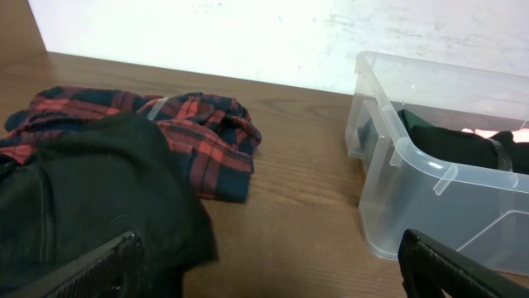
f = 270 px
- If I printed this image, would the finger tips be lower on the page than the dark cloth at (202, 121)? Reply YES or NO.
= YES
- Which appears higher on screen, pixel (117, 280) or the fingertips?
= the fingertips
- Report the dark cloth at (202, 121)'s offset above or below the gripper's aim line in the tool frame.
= down by 43 millimeters
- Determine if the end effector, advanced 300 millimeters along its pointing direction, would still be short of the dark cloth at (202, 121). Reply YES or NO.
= NO
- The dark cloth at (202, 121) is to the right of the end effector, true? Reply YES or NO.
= NO
